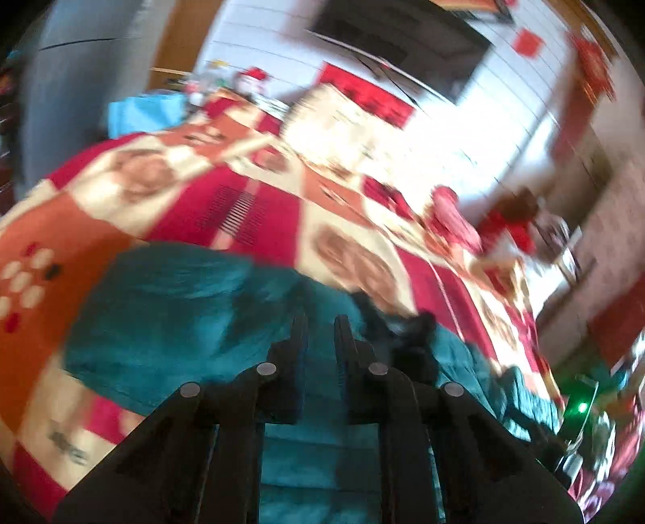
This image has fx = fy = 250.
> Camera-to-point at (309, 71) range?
920 mm
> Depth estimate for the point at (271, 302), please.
271 mm
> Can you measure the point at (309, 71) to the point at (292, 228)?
946 mm
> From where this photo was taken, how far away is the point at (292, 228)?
490 mm
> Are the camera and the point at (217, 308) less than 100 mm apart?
Nope
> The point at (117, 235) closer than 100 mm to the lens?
Nope
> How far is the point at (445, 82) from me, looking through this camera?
765 mm
